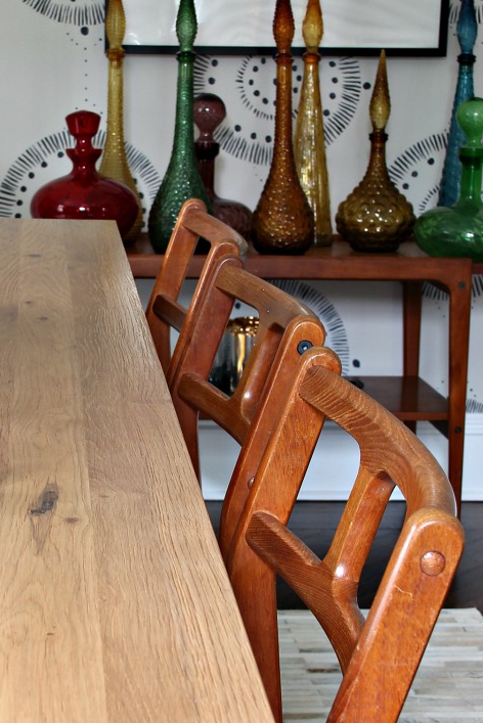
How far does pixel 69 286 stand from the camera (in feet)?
5.47

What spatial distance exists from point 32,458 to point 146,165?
236cm

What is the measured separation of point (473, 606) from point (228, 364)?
70 cm

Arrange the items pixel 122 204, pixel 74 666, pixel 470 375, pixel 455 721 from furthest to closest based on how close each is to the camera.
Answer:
pixel 470 375 → pixel 122 204 → pixel 455 721 → pixel 74 666

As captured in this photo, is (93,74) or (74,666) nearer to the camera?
(74,666)

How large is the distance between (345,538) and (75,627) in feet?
0.82

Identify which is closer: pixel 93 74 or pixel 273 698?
pixel 273 698

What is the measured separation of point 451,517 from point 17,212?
2.62m

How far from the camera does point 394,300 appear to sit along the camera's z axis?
3386mm

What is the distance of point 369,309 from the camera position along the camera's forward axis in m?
3.38

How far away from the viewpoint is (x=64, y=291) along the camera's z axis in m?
1.64

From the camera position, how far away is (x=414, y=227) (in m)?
3.12

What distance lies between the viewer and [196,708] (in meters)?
0.63

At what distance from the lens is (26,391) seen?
1.18 metres

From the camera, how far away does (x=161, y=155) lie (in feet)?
10.8

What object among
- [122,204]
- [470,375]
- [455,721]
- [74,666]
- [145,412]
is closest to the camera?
[74,666]

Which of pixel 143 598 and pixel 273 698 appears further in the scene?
pixel 273 698

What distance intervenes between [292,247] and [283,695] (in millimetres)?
1046

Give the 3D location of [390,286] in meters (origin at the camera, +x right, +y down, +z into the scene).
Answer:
(0.36, -0.18, 3.38)

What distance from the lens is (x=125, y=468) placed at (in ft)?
3.21

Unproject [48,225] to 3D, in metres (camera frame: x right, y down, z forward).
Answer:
(-0.29, -0.21, 2.11)

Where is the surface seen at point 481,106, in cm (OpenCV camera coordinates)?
(51, -55, 305)

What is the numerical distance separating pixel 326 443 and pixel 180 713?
277 cm
